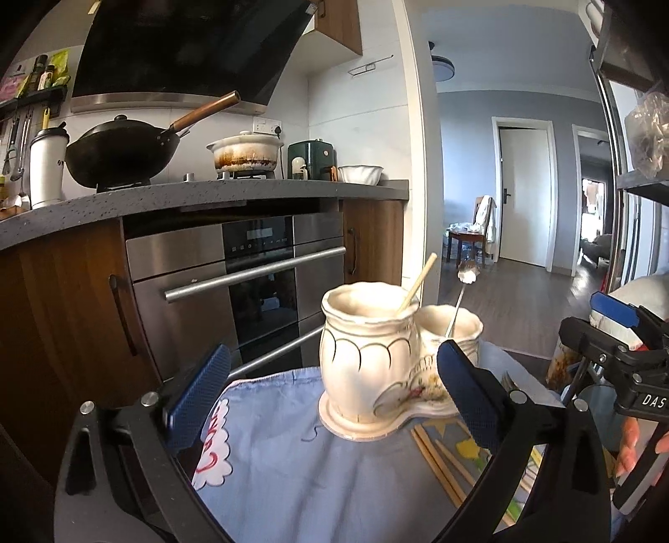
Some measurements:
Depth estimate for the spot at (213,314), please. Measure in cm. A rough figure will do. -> 49
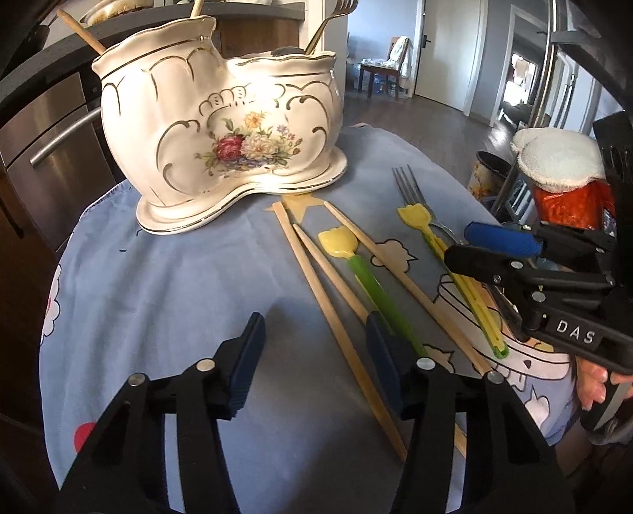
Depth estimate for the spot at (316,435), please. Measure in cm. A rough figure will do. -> 9
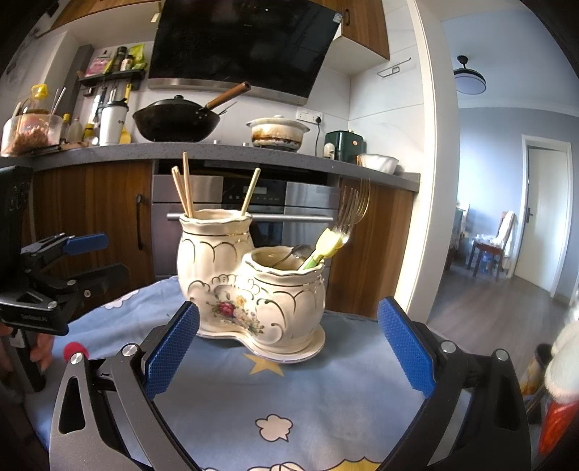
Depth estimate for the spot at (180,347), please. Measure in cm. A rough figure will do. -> 8
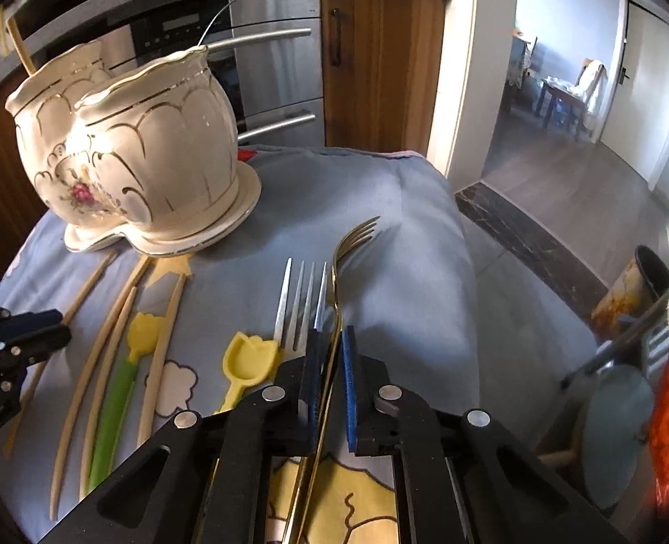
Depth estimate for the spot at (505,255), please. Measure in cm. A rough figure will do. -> 84
